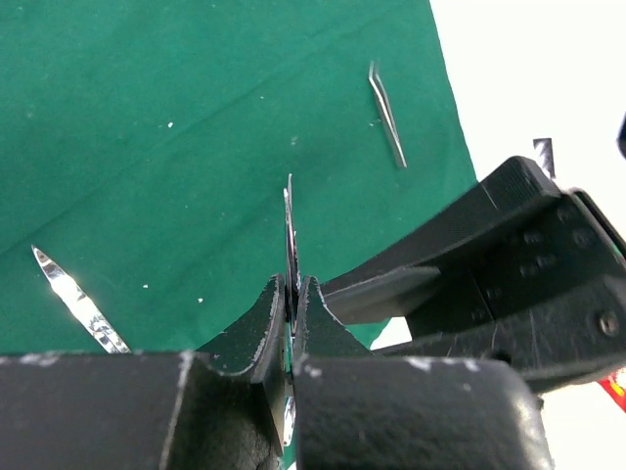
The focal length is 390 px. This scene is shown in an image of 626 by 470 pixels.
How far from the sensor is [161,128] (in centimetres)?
24.9

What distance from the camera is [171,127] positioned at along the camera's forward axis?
0.25m

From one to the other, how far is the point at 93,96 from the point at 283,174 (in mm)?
146

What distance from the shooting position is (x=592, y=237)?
0.13 meters

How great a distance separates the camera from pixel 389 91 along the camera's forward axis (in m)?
0.40

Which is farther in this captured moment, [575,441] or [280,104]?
[575,441]

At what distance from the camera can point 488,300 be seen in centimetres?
16.3

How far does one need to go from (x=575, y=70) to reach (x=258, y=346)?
2.564ft

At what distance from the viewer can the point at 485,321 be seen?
6.46 inches

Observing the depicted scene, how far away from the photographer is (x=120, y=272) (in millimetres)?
241

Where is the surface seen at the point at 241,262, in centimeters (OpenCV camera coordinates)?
(-5.4, 1.8, 30.0)

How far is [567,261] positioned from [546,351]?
0.04 meters

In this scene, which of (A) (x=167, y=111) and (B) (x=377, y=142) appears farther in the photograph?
(B) (x=377, y=142)

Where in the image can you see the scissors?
[289,219]

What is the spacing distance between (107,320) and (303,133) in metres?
0.21

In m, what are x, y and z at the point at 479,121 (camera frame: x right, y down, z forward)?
(0.243, -0.169, 0.551)

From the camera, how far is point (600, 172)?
711mm

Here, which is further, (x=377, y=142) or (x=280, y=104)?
(x=377, y=142)
